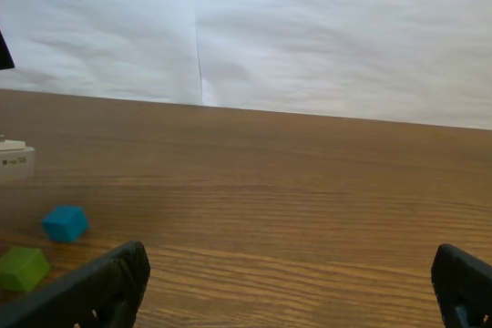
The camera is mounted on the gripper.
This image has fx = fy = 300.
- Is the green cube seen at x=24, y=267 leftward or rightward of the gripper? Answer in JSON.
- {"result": "left"}
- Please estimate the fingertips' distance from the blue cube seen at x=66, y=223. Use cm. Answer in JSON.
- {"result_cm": 31.0}
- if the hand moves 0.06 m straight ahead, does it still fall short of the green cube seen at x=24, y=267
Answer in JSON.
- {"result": true}
